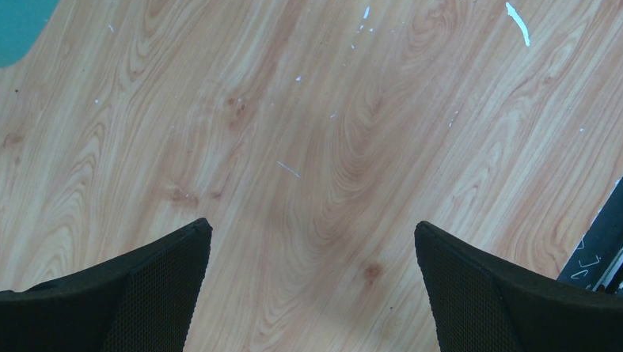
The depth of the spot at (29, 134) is 31.7 cm.
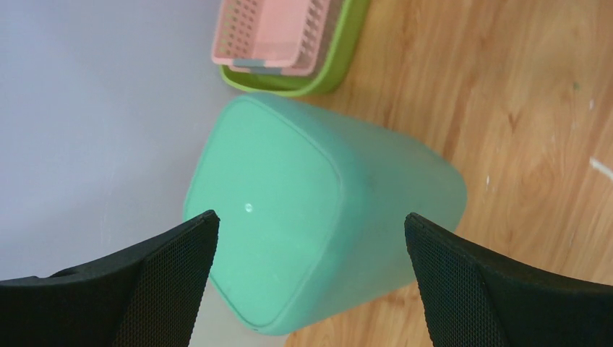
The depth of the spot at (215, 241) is 14.2 cm.
